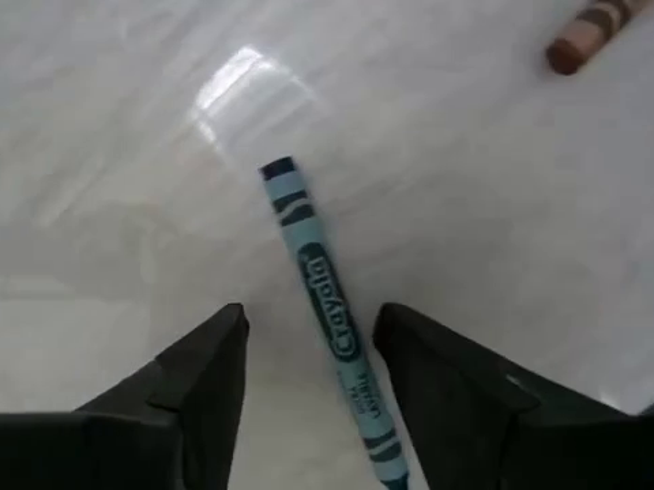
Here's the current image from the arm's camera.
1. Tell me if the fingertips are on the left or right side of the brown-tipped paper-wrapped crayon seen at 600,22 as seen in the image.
left
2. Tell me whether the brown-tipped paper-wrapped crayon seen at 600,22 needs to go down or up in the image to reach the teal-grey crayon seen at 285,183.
down
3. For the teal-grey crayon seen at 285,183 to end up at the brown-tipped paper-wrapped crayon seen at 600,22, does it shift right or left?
right
